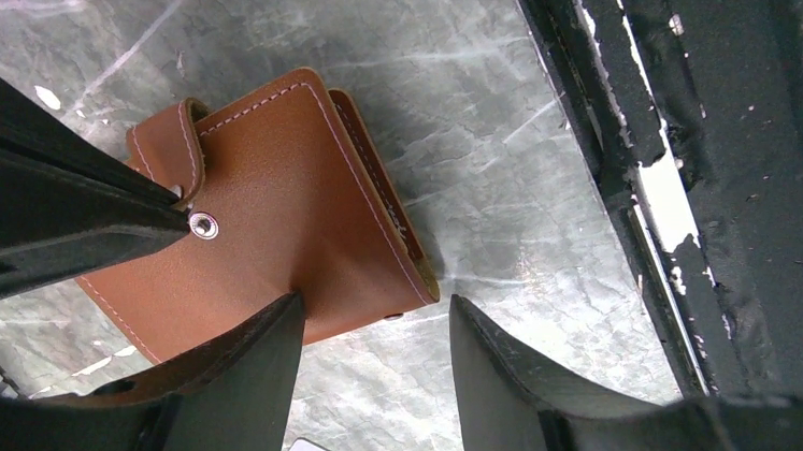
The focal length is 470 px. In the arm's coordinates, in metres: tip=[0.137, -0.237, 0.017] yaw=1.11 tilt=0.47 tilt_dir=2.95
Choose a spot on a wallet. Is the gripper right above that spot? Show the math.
Wallet: at (270, 166)
Where the gripper would land: (375, 304)
Gap right in the picture: about -0.027 m
Gap up in the picture: about 0.046 m
Picture right, in the arm's axes = (cos(yaw), sin(yaw)) = (cos(1.11), sin(1.11)) = (0.445, 0.896)
Picture up, in the arm's axes = (-sin(yaw), cos(yaw)) = (-0.896, 0.445)
Move = gap right * picture right + gap up * picture up = -0.027 * (0.445, 0.896) + 0.046 * (-0.896, 0.445) = (-0.053, -0.004) m
Goal = tip + move = (0.137, -0.237) + (-0.053, -0.004) = (0.084, -0.241) m
Distance to move = sqrt((-0.053)^2 + (-0.004)^2) = 0.053 m
Lined up (within 0.02 m)? 0.053 >= 0.02, so no
